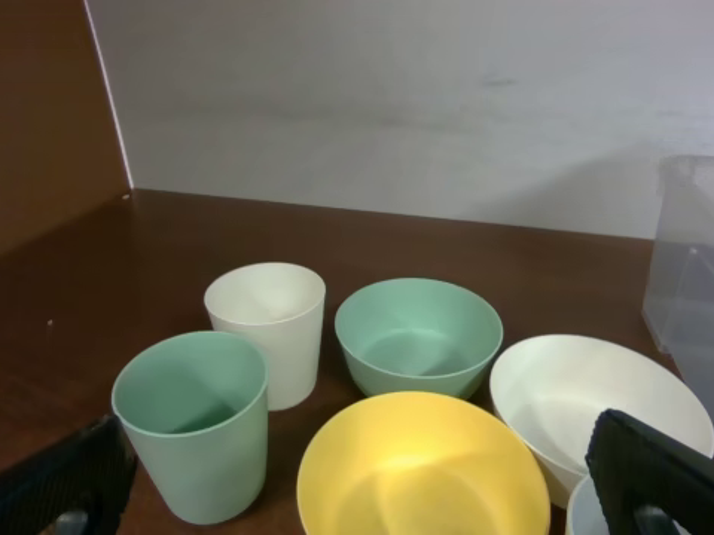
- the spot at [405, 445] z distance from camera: 28.8 centimetres.
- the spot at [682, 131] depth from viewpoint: 50.8 centimetres.
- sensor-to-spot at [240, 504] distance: 26.2 centimetres.
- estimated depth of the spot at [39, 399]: 35.1 centimetres.
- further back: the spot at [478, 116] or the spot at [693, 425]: The spot at [478, 116].
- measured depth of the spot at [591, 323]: 42.1 centimetres.
